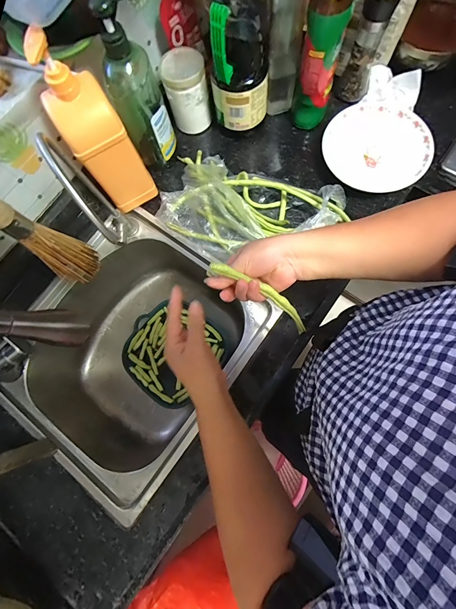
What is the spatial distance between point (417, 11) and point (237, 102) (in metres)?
0.483

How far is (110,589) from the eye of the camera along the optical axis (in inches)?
18.12

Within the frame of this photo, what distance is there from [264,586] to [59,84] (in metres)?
0.626

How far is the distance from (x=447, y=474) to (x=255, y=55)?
1.951ft

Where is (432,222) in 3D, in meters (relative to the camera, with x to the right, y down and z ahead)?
(0.209, -0.084, 0.293)

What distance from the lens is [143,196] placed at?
591 millimetres

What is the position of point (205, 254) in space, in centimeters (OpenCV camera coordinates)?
(-4.4, -9.8, 56.1)

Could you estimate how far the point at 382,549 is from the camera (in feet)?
0.534

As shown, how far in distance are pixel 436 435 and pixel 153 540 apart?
494mm

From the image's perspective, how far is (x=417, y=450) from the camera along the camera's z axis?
0.564 ft

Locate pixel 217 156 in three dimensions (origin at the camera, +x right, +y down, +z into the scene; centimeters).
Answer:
(-2.1, -31.6, 61.2)

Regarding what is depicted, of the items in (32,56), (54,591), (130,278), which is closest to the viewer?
(32,56)

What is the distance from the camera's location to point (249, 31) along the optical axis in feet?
1.441

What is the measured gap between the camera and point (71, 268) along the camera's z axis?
0.422 m

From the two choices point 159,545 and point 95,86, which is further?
point 159,545

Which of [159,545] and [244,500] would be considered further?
[159,545]

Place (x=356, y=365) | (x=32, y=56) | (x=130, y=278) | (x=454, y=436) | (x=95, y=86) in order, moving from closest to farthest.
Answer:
(x=454, y=436) < (x=356, y=365) < (x=32, y=56) < (x=95, y=86) < (x=130, y=278)

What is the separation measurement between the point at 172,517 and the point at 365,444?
1.396 feet

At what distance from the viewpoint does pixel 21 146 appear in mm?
460

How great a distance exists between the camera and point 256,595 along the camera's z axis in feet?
0.869

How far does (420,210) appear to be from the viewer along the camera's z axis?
303mm

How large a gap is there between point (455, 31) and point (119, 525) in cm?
118.1

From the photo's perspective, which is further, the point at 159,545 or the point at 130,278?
the point at 130,278
